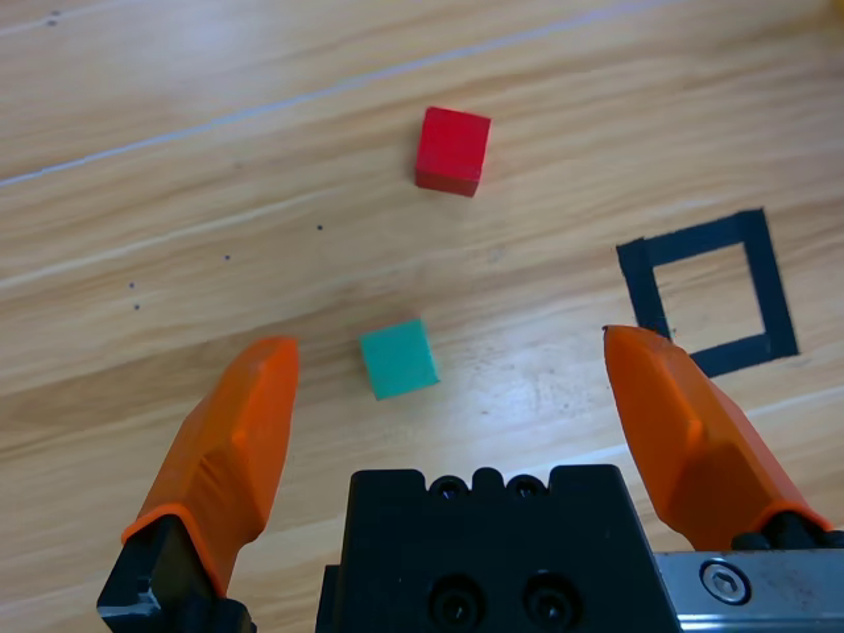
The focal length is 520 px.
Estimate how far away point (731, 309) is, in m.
0.346
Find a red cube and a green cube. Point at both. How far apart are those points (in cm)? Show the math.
Red cube: at (451, 149), depth ≈ 30.9 cm
Green cube: at (398, 358), depth ≈ 31.1 cm
Offset in the image plane ≈ 12.8 cm
Depth offset = 31.1 - 30.9 = 0.2 cm
Straight-line distance = sqrt(offset in the image plane^2 + depth offset^2) = sqrt(12.8^2 + 0.2^2) = 12.8 cm
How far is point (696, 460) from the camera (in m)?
0.095
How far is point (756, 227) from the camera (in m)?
0.345
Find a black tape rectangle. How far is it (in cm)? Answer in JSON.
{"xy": [695, 239], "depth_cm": 34.6}
